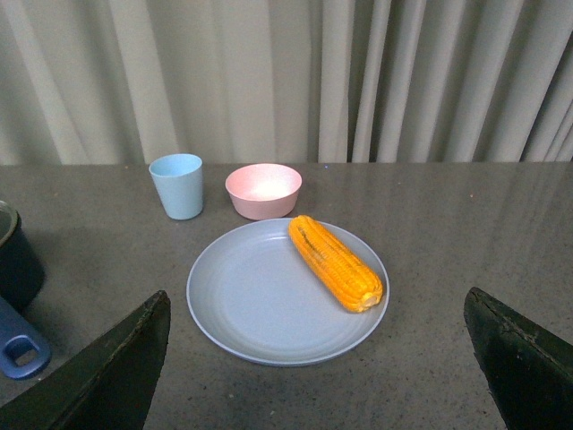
Tell me how far into the scene the corn at (336, 262) sits, measured from the camera. In centimeters, please.
39.9
Tell me how far into the scene the surface at (358, 409) sits, measured from the camera. In centimeters, please.
30.7
Tell me how far into the scene the plate at (243, 305) sits, measured from the camera. In centimeters, please.
40.0
Tell me how far into the scene the surface at (353, 280) sits, measured from the camera. In centimeters, please.
37.5
Tell me how far into the scene the surface at (240, 142) sits, measured from the camera. In centimeters, please.
70.6
Tell me how far into the scene the surface at (94, 168) sits, measured from the camera. In centimeters, please.
71.2
